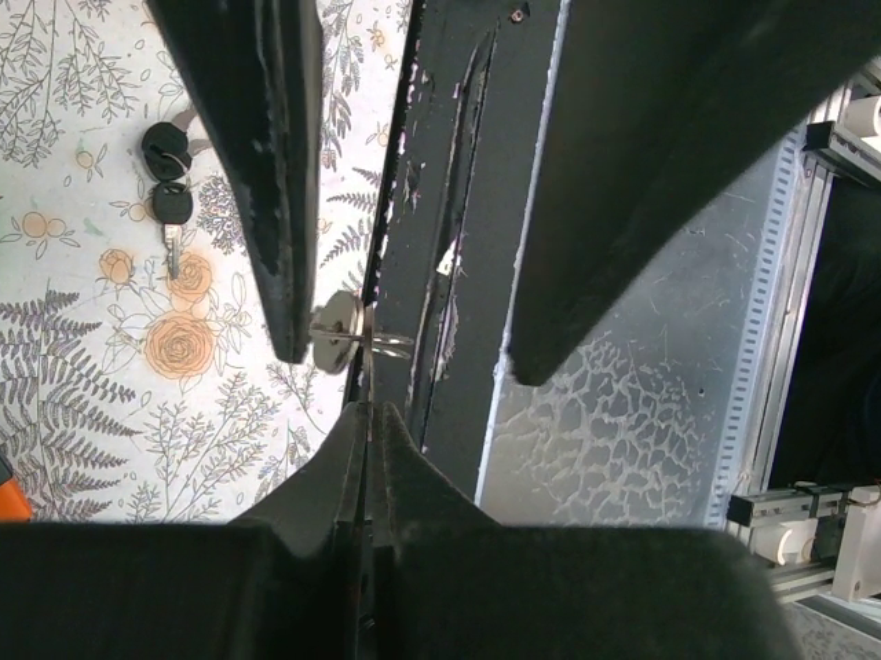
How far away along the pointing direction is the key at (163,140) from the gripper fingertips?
about 20.4 cm
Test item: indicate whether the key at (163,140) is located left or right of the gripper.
left
